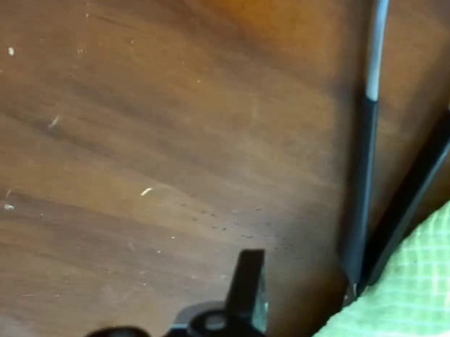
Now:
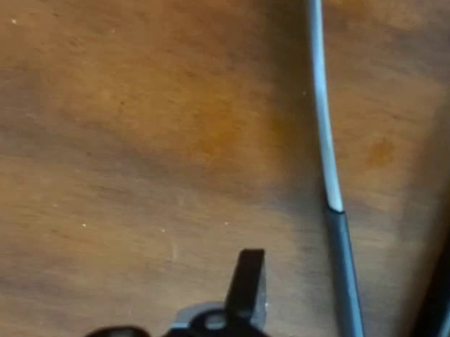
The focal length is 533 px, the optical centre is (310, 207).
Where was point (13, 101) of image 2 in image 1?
out of view
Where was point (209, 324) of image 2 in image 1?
on the gripper
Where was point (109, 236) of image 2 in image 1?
[213, 92]
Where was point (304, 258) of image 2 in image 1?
[337, 132]
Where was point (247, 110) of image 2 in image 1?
[325, 22]
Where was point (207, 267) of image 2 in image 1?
[272, 126]
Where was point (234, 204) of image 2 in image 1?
[301, 85]
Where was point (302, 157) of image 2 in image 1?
[352, 62]
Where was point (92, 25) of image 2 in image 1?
out of view
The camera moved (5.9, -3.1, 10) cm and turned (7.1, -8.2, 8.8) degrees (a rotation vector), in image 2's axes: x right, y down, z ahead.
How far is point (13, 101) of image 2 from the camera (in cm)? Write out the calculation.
In image 1: out of view, so can't triangulate
Estimated depth ≈ 18.1 cm
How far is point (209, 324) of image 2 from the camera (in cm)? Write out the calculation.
In image 1: it moves with the camera, so can't triangulate
Estimated depth ≈ 11.3 cm
